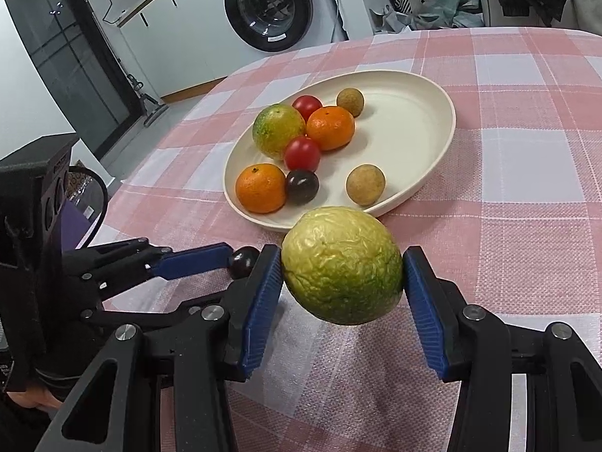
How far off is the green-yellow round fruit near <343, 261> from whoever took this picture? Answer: 0.104 meters
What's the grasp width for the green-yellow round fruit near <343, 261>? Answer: 0.045 meters
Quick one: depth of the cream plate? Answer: 0.258 meters
